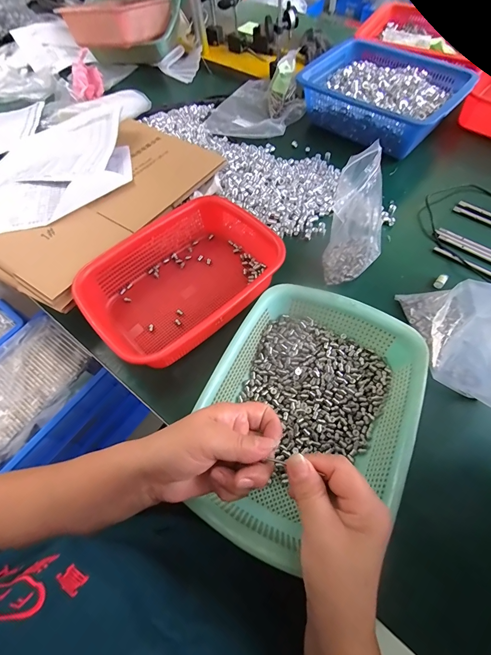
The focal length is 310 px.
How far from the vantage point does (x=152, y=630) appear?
7.77 inches

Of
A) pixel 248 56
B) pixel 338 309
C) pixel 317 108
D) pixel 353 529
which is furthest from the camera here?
pixel 248 56

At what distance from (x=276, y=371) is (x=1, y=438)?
28.64 inches

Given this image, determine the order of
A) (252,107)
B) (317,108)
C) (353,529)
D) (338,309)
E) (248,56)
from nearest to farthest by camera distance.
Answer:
1. (353,529)
2. (338,309)
3. (317,108)
4. (252,107)
5. (248,56)

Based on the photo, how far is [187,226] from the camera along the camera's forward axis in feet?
1.808

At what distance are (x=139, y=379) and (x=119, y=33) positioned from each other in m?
0.879

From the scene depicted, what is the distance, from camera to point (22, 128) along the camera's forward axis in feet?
2.490

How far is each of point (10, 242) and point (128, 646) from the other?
21.68 inches

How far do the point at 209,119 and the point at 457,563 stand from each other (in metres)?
0.913

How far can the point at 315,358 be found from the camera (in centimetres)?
42.6

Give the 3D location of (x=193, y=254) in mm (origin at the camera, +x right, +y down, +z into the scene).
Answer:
(-93, -130, 558)

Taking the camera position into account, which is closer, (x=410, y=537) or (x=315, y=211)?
(x=410, y=537)

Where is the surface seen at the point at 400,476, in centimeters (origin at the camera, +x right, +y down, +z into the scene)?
(15.3, 14.8, 30.9)

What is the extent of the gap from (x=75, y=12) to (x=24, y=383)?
2.969 ft

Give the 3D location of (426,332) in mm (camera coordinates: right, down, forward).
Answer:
(261, 8, 451)

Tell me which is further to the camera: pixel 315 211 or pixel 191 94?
pixel 191 94

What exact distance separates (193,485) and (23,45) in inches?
51.38

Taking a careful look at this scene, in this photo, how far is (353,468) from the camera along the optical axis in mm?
236

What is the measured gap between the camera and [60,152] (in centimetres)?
61.6

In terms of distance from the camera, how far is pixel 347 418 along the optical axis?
1.302ft

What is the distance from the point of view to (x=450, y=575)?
1.208 feet

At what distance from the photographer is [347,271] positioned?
1.683ft

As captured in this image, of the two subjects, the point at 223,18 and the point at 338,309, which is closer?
the point at 338,309
